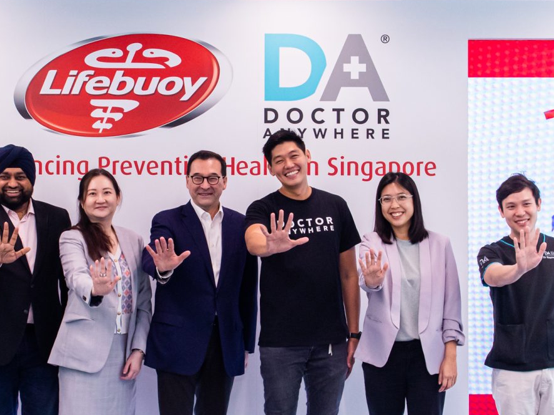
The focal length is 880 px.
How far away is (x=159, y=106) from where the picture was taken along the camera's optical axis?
15.6 ft

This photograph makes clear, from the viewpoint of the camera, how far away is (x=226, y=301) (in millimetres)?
4093

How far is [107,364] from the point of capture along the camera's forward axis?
400 centimetres

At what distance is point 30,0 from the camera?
4772 millimetres

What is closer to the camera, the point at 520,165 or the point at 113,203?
the point at 113,203

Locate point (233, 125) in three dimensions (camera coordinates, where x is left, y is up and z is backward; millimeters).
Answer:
(242, 441, -4792)

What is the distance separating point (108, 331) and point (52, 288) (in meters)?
0.38

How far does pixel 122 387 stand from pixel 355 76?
209 centimetres

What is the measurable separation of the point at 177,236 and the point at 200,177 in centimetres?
30

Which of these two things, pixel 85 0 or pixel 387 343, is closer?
pixel 387 343

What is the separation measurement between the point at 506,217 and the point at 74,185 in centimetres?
222

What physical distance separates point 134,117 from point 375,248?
4.93 feet

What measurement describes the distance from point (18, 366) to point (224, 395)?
0.99 m

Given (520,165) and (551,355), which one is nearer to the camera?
(551,355)

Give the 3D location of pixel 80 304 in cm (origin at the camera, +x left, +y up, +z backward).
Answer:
(89, -44, -397)

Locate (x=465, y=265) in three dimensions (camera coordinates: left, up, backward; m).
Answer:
(-1.02, -0.32, -4.87)

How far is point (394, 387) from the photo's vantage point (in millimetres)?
4085

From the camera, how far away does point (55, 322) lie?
4.13 m

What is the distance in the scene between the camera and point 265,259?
4.11m

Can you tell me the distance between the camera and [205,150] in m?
4.38

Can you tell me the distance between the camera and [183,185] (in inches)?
187
